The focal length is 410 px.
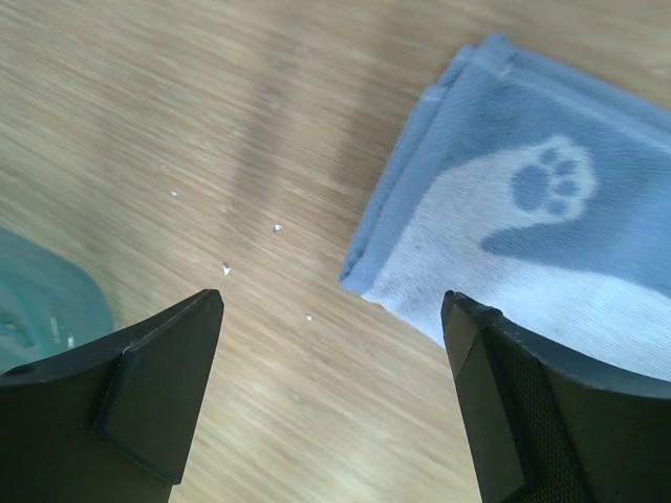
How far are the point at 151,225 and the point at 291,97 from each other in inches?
5.59

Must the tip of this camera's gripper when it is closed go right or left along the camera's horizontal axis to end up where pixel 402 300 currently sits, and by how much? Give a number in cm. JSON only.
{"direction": "right", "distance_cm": 3.7}

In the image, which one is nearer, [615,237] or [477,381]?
[477,381]

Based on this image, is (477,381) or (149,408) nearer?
(149,408)

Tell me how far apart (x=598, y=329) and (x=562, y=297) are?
0.02 m

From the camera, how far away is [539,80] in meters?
0.18

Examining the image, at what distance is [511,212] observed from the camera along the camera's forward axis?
188 mm

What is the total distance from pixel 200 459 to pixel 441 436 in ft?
0.67

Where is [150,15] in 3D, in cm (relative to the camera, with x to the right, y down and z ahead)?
(-11.6, -14.6, 25.2)

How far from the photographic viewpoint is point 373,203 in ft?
0.70

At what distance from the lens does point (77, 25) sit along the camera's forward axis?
275 mm

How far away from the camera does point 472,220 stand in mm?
196

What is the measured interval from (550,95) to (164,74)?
0.22 metres

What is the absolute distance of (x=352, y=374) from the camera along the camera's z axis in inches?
10.21

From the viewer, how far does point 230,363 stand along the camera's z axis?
0.30 meters

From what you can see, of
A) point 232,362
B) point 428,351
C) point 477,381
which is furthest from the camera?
point 232,362

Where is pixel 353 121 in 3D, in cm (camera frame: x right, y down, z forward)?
(0.9, -7.0, 22.1)

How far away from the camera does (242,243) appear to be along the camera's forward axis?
0.876 ft

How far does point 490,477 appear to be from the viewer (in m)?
0.10

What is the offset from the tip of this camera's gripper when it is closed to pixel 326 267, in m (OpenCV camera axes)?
(-0.004, -0.008, 0.099)

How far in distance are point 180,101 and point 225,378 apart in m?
0.20

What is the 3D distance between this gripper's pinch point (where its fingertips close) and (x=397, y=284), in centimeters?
7.4

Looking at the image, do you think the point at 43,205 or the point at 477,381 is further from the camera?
the point at 43,205

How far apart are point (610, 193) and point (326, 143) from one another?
139mm

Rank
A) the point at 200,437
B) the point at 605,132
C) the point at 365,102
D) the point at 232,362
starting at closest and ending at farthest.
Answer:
the point at 605,132, the point at 365,102, the point at 232,362, the point at 200,437

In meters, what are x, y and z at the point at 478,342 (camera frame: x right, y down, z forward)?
(0.040, 0.026, 0.115)

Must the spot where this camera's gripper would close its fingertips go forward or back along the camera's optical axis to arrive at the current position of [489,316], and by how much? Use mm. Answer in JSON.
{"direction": "back", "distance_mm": 33}
